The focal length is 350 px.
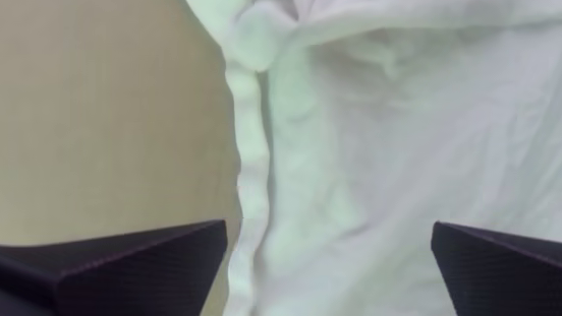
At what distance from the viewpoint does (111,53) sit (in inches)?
7.42

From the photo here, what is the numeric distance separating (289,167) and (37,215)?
0.160 m

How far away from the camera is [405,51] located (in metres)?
0.202

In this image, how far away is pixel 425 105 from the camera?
197 mm

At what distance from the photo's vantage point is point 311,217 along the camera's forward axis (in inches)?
6.68

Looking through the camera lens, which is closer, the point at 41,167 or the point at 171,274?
the point at 171,274

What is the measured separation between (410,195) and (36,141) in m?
0.224

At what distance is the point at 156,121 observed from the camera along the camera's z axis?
0.616ft

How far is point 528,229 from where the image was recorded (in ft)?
0.641

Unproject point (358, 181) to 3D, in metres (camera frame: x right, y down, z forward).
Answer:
(0.039, 0.012, 0.173)

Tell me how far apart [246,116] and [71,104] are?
0.111m

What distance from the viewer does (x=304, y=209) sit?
17.0 cm

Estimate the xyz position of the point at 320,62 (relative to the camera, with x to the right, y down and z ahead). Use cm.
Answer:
(2.0, -5.0, 17.7)

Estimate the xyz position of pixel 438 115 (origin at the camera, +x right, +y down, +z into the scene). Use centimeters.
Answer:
(9.4, -2.5, 19.4)

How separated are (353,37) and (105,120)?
0.153 m

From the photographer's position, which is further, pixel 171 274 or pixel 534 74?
pixel 534 74

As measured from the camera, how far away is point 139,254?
67 mm

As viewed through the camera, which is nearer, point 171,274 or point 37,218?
point 171,274

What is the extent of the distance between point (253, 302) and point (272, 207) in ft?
0.162

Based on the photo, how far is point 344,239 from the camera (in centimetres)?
16.7

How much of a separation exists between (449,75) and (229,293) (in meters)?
0.185
